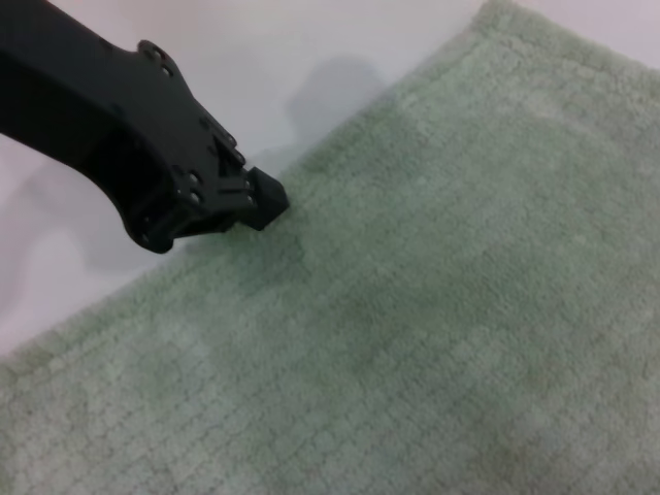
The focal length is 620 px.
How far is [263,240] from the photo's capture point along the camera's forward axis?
0.911ft

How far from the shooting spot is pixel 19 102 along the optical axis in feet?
0.526

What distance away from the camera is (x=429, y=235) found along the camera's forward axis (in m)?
0.271

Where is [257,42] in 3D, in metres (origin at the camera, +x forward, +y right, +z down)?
(0.348, -0.044, -0.115)

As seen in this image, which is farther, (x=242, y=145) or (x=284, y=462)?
(x=242, y=145)

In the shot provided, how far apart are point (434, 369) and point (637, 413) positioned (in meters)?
0.072

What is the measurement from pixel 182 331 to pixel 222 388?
0.104ft

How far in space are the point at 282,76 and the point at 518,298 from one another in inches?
6.76

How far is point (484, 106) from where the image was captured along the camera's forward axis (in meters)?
0.307

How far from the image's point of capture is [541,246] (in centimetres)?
26.2

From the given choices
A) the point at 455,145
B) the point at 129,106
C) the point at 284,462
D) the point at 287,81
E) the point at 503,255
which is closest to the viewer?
the point at 129,106

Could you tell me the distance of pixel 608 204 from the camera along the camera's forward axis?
27.0 centimetres

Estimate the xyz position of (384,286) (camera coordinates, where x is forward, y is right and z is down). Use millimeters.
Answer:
(260, 20, 16)

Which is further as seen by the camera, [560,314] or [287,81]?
[287,81]

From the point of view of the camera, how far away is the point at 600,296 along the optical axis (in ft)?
0.813

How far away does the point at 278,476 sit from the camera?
0.735 feet

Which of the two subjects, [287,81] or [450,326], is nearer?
[450,326]

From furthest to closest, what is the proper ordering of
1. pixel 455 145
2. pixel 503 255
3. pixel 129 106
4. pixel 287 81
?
pixel 287 81 > pixel 455 145 > pixel 503 255 > pixel 129 106

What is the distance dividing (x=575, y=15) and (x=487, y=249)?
153 millimetres

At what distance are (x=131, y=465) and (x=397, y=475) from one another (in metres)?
0.098

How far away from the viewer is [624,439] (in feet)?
0.719

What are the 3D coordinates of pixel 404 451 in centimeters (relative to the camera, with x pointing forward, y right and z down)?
(22.5, 2.4, 7.2)

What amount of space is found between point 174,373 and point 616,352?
0.170 metres
